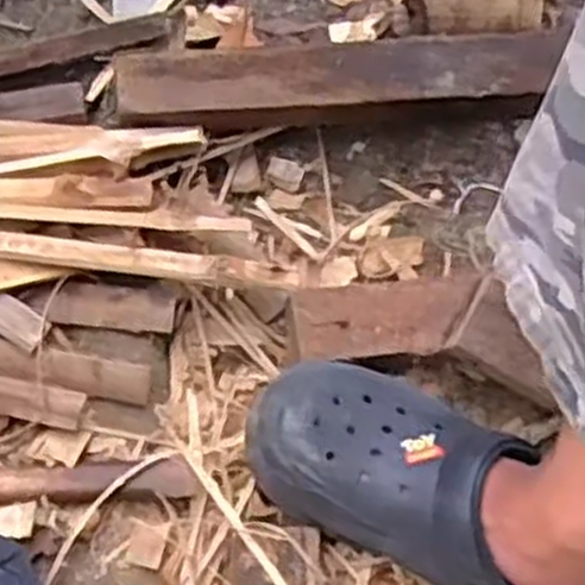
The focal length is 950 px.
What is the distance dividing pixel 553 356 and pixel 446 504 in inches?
4.64

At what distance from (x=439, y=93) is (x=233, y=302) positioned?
0.788 ft

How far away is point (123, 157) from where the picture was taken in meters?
0.70

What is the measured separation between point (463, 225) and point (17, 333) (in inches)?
14.67

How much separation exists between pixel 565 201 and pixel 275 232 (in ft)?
0.95

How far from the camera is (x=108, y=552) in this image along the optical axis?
0.66m

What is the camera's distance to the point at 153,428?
70.4 centimetres

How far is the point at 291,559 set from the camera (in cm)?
65.8

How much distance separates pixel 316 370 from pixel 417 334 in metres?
0.10

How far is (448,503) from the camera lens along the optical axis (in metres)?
0.62

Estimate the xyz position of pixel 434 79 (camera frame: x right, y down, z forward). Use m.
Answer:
(0.115, -0.175, 0.787)

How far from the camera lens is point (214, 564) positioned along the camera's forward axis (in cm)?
66.3

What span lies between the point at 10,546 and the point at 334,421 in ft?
0.76

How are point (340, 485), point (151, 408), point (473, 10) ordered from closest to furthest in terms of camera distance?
point (340, 485) < point (151, 408) < point (473, 10)

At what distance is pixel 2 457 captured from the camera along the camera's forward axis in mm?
672

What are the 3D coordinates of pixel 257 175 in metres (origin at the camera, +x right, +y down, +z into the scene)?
(-0.030, -0.099, 0.802)

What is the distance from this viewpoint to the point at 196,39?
824mm

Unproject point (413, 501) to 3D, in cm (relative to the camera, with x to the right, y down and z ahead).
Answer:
(7.7, 13.4, 63.9)

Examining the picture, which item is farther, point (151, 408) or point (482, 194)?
point (482, 194)

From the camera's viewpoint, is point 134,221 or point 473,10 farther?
point 473,10

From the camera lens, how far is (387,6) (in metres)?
0.87

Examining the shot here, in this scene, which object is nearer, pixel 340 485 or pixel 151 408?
pixel 340 485

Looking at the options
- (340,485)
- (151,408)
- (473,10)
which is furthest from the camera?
(473,10)
